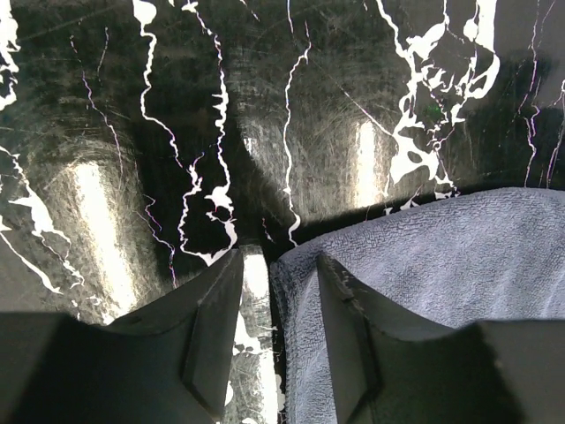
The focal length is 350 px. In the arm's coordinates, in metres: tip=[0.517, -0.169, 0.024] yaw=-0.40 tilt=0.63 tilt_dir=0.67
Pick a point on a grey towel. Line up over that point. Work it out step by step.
Grey towel: pixel (463, 260)
Going straight down, the gripper lands at: (274, 253)
Gap right in the picture ≈ 0.103 m
Gap up in the picture ≈ -0.014 m
Picture right, in the arm's axes = (cos(yaw), sin(yaw)) = (cos(-0.40), sin(-0.40)) = (0.921, -0.389)
Picture up, in the arm's axes = (-sin(yaw), cos(yaw)) = (0.389, 0.921)
Move = gap right × picture right + gap up × picture up = 0.103 × (0.921, -0.389) + (-0.014) × (0.389, 0.921) = (0.089, -0.053) m
New position = tip + move = (0.517, -0.169) + (0.089, -0.053) = (0.606, -0.222) m
Length of the move = √(0.089² + (-0.053)²) = 0.104 m
Lined up already (within 0.02 m)? 0.104 ≥ 0.02, so no
